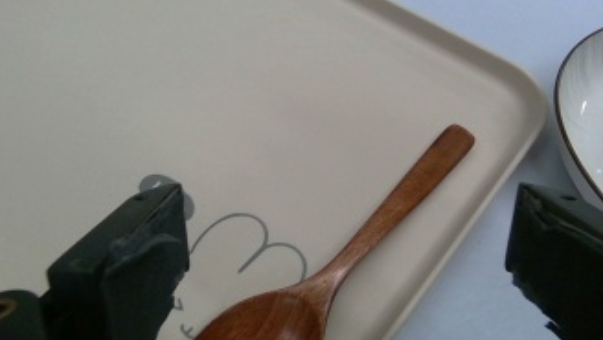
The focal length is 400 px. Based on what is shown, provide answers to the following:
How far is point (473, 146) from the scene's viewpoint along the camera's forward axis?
206 millimetres

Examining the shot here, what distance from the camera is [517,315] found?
161 millimetres

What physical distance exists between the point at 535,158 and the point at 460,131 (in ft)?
0.140

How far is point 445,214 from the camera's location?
18.4cm

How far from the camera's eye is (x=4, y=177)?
19.7 cm

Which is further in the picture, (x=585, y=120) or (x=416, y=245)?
(x=585, y=120)

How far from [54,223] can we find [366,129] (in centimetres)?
15.6

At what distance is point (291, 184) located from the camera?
0.633ft

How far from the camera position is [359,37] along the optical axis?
0.251 metres

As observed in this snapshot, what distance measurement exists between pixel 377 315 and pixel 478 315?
4.3 cm

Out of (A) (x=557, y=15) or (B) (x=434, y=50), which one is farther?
(A) (x=557, y=15)

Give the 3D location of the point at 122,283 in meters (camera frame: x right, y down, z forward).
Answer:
(-0.030, 0.019, 0.068)

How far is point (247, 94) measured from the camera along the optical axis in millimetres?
226

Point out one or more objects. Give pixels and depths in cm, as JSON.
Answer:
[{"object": "brown wooden spoon", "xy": [329, 283], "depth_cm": 15.6}, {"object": "beige rectangular tray", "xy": [63, 79], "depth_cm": 23.3}]

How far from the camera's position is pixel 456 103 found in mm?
221

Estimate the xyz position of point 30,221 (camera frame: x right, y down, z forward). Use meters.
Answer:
(-0.123, 0.023, 0.183)

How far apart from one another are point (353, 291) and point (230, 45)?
0.166 metres

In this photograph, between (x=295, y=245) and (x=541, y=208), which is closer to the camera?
(x=541, y=208)
